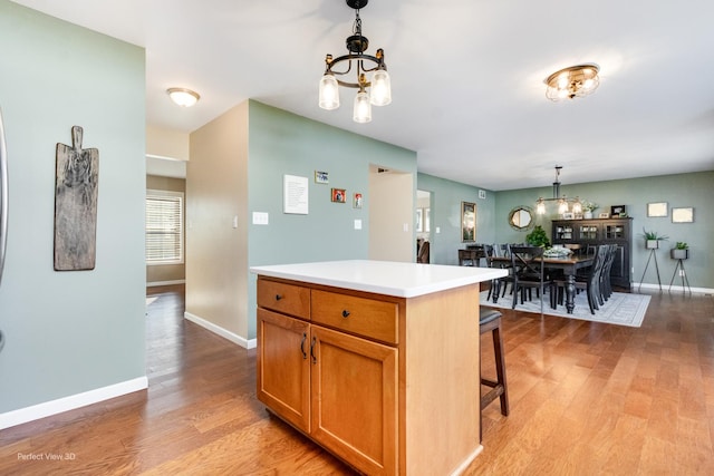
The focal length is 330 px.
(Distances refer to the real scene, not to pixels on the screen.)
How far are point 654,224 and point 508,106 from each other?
5683mm

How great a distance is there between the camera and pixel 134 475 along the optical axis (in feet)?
4.59

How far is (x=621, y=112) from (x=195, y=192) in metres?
4.63

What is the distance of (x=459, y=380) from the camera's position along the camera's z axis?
1397mm

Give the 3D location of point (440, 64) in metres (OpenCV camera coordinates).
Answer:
(0.60, -1.26, 2.38)

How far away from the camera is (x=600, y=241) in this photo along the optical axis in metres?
6.72

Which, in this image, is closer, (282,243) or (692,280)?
(282,243)

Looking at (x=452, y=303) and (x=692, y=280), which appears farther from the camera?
(x=692, y=280)

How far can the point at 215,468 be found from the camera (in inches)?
56.4

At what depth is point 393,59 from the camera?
2.33 meters

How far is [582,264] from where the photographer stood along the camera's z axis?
4.55 meters

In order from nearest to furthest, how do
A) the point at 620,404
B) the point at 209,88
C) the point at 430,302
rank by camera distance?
1. the point at 430,302
2. the point at 620,404
3. the point at 209,88

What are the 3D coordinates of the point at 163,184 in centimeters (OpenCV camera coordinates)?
(-386, -107, 657)

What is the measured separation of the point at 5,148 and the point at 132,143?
0.62 m

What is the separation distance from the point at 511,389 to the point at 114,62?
132 inches

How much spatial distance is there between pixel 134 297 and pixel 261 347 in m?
1.06

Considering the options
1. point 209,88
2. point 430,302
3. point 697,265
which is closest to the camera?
point 430,302

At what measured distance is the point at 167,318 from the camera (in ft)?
13.3

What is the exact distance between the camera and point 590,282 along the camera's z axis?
4270 mm

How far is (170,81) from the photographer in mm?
2723

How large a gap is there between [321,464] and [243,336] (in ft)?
6.06

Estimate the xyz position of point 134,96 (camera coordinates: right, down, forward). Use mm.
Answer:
(-1487, -947, 2203)
